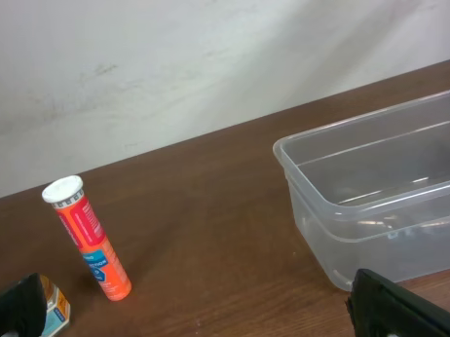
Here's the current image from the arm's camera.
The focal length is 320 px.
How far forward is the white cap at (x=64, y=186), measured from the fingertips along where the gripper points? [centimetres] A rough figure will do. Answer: 16 cm ahead.
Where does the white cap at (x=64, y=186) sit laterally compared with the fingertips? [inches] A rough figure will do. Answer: About 4 in left.
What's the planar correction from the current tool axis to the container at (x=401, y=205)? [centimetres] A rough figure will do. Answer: The gripper should go 13 cm right and 4 cm down.
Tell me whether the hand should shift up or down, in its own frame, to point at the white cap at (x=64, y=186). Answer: In the gripper's own frame, pointing straight at the white cap at (x=64, y=186) requires the gripper to move down.
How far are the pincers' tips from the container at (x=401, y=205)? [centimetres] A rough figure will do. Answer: Approximately 18 cm.
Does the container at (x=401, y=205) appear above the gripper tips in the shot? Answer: Yes.
